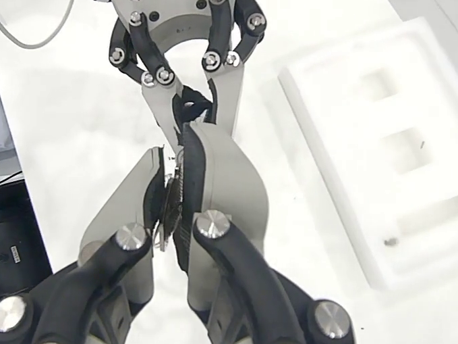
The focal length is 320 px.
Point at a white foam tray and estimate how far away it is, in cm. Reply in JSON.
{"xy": [398, 114], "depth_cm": 40.3}
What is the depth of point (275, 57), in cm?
46.8
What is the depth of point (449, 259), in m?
0.358
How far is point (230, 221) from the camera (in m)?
0.083
